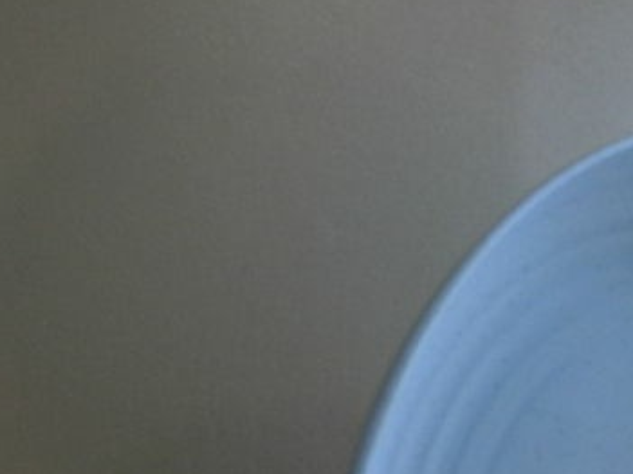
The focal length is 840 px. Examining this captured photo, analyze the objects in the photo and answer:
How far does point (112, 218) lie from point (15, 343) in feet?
0.16

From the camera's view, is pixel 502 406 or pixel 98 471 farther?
pixel 98 471

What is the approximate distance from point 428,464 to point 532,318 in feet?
0.14

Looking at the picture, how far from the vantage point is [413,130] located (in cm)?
32.4

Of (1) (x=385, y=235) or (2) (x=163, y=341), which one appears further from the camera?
(1) (x=385, y=235)

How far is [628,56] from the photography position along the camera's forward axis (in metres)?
0.38

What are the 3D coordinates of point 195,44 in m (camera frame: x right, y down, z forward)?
(-0.043, -0.068, 0.293)

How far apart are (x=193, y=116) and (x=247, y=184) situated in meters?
0.03

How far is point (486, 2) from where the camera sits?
0.35 metres

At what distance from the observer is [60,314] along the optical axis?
9.97 inches

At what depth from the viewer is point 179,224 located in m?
0.28

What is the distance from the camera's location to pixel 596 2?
0.38 meters

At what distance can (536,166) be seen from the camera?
1.133 ft

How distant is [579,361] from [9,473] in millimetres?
159

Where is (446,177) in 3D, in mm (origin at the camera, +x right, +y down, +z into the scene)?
(50, -23, 325)

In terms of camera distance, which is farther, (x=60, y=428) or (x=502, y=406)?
(x=60, y=428)

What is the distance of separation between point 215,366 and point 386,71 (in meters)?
0.13

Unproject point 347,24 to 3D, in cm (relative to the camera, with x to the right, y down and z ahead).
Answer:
(1.2, -8.2, 32.2)

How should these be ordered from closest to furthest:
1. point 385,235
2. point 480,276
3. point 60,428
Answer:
point 480,276 → point 60,428 → point 385,235

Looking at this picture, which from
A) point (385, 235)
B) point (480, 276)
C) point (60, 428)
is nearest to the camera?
point (480, 276)

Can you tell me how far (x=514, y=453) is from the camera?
20.0 cm

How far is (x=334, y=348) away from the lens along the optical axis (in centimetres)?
28.9

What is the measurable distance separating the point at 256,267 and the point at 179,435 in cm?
6.1
